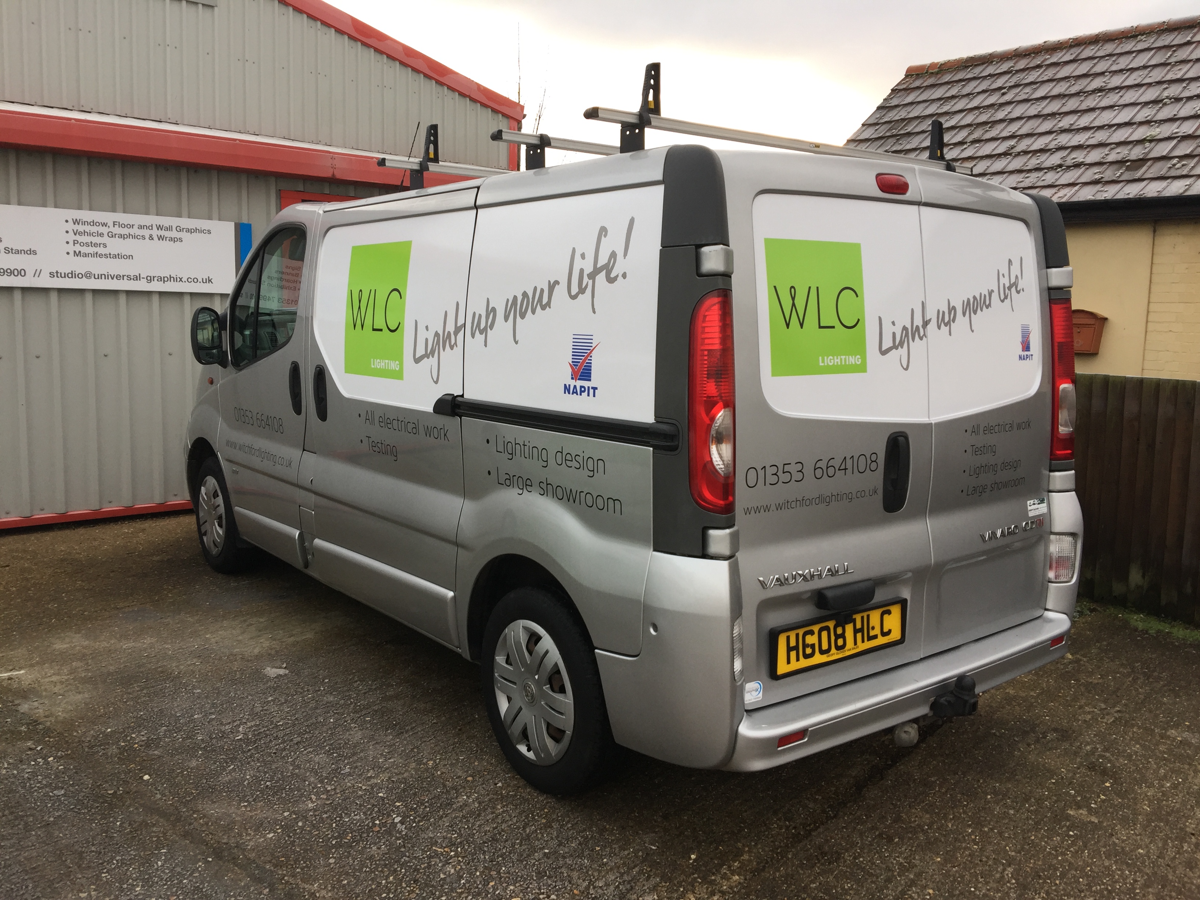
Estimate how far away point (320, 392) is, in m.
4.02
